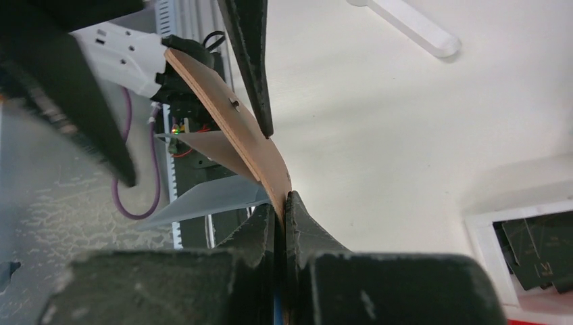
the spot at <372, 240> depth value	0.408 m
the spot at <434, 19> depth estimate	0.456 m
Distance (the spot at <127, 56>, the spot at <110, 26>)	0.036 m
